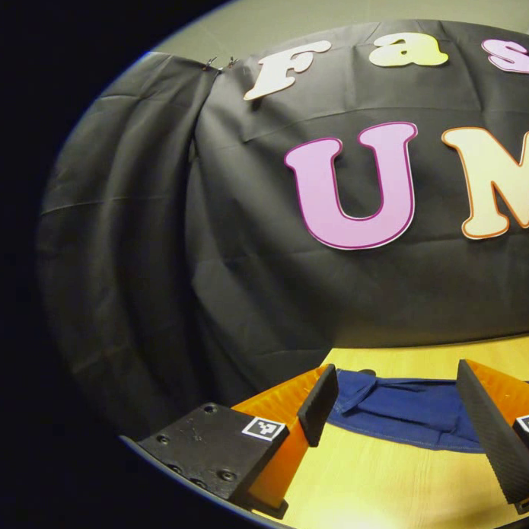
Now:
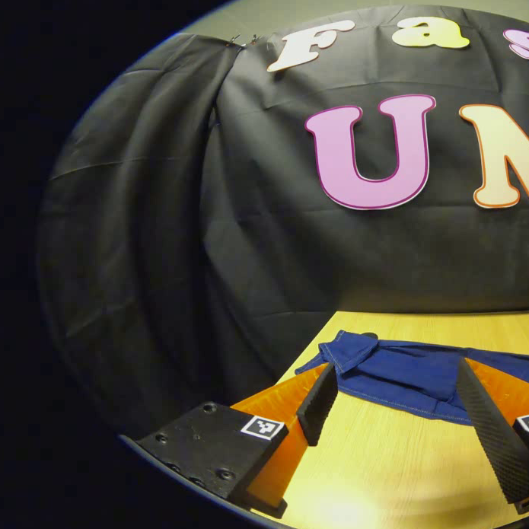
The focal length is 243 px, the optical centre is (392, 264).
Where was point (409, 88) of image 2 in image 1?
[389, 115]
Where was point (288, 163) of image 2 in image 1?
[271, 202]
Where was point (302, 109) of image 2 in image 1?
[281, 143]
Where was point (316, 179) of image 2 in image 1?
[300, 219]
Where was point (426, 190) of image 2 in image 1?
[413, 226]
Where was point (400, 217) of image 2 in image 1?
[389, 255]
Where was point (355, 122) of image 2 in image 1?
[336, 155]
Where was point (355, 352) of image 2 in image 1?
[355, 392]
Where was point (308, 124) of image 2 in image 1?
[288, 159]
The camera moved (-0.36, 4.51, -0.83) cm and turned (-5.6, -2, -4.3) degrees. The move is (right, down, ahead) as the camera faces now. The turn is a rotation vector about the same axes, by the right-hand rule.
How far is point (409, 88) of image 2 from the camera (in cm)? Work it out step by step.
In image 1: (389, 115)
Lens distortion: too large to triangulate
Depth by eye: about 45.0 cm
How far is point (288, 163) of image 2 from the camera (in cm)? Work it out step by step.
In image 1: (271, 202)
Lens distortion: too large to triangulate
Depth by eye: about 55.2 cm
